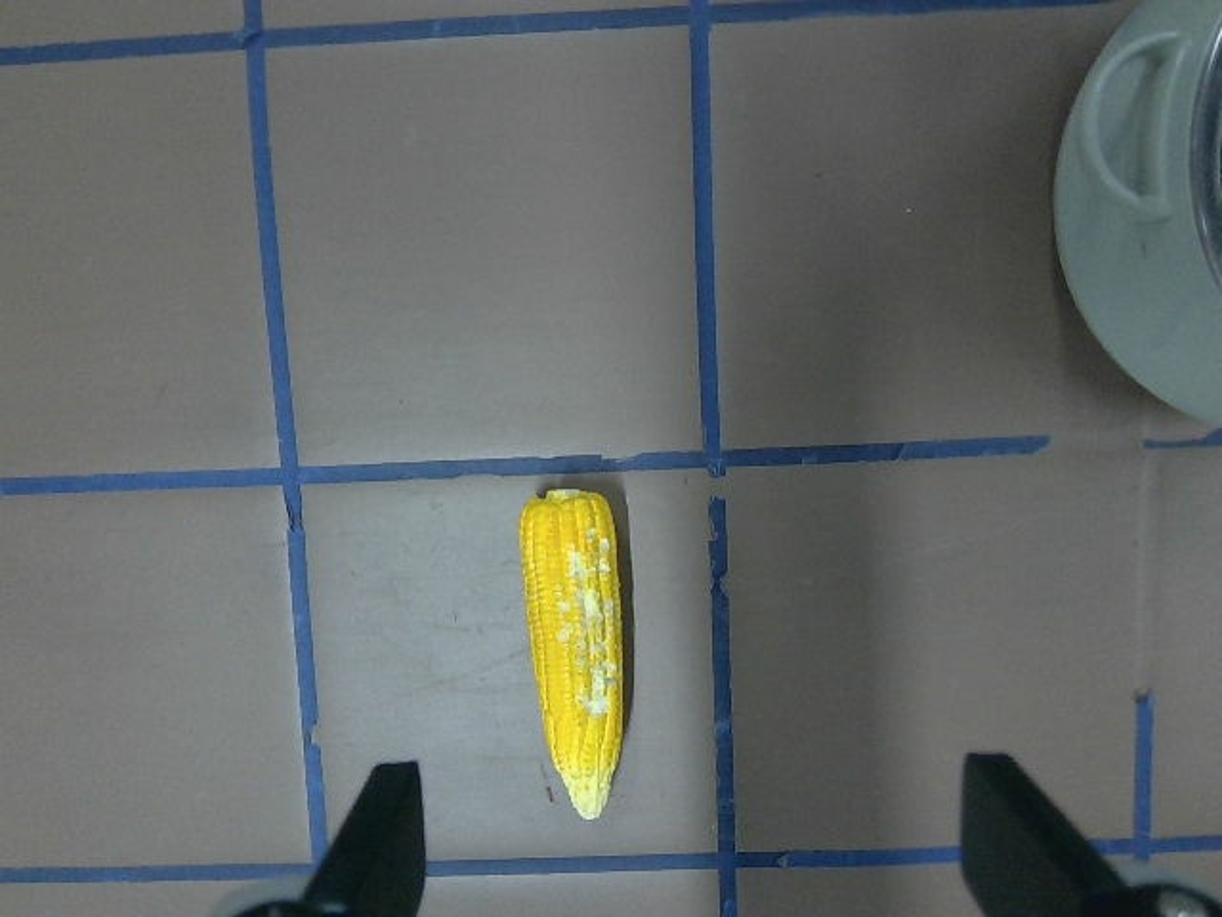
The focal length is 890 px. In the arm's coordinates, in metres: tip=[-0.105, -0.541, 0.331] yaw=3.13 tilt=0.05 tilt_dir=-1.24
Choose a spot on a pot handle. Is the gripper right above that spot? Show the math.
Pot handle: pixel (1165, 46)
Where the gripper would land: (653, 522)
Error right in the image ≈ 0.209 m
Error up in the image ≈ 0.207 m
Image right, in the arm's axes = (cos(yaw), sin(yaw)) = (cos(3.13), sin(3.13)) = (-1.000, 0.012)
Image up, in the arm's axes = (-sin(yaw), cos(yaw)) = (-0.012, -1.000)
Move = error right * image right + error up * image up = 0.209 * (-1.000, 0.012) + 0.207 * (-0.012, -1.000) = (-0.211, -0.204) m
Target = tip + move = (-0.105, -0.541) + (-0.211, -0.204) = (-0.316, -0.745) m
Length of the move = sqrt((-0.211)^2 + (-0.204)^2) = 0.293 m
Lined up (within 0.02 m)? 0.293 >= 0.02, so no
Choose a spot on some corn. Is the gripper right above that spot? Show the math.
Corn: pixel (569, 577)
Where the gripper would land: (653, 522)
Error right in the image ≈ -0.044 m
Error up in the image ≈ -0.022 m
Image right, in the arm's axes = (cos(yaw), sin(yaw)) = (cos(3.13), sin(3.13)) = (-1.000, 0.012)
Image up, in the arm's axes = (-sin(yaw), cos(yaw)) = (-0.012, -1.000)
Move = error right * image right + error up * image up = -0.044 * (-1.000, 0.012) + (-0.022) * (-0.012, -1.000) = (0.044, 0.021) m
Target = tip + move = (-0.105, -0.541) + (0.044, 0.021) = (-0.061, -0.520) m
Length of the move = sqrt(0.044^2 + 0.021^2) = 0.049 m
Lined up (within 0.02 m)? 0.049 >= 0.02, so no
